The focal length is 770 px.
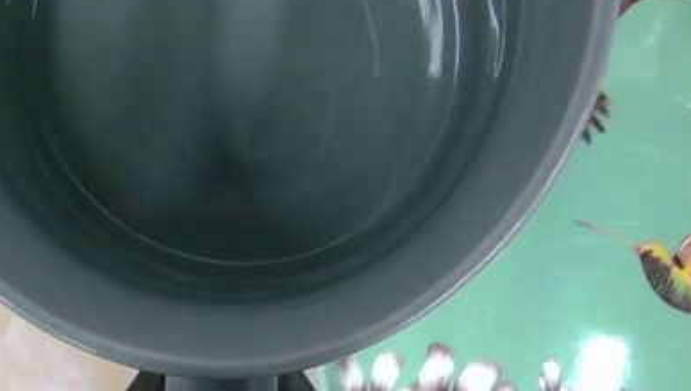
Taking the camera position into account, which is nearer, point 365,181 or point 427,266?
point 427,266

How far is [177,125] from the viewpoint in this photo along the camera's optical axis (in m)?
0.142

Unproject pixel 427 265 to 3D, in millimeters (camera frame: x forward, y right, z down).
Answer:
(99, 10, 9)

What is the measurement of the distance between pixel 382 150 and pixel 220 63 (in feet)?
0.109

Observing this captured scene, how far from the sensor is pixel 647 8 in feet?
1.080

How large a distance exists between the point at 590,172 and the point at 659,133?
30mm

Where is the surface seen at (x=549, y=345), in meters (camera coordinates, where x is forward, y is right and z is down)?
(0.319, 0.080, 0.060)

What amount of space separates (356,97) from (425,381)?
0.199 meters

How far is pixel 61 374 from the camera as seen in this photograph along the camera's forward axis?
0.306 meters

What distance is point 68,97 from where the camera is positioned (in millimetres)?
135

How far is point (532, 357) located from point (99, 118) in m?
0.230

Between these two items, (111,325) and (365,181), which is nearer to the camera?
(111,325)

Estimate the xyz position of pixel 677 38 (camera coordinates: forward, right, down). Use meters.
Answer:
(0.329, 0.126, -0.059)

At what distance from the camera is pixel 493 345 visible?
1.041 feet

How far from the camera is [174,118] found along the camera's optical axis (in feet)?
0.465

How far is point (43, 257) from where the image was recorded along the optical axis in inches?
3.78

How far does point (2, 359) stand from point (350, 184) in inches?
9.08

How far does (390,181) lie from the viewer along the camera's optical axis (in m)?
0.136

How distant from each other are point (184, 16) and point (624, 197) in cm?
23.2

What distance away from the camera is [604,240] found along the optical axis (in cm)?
32.2
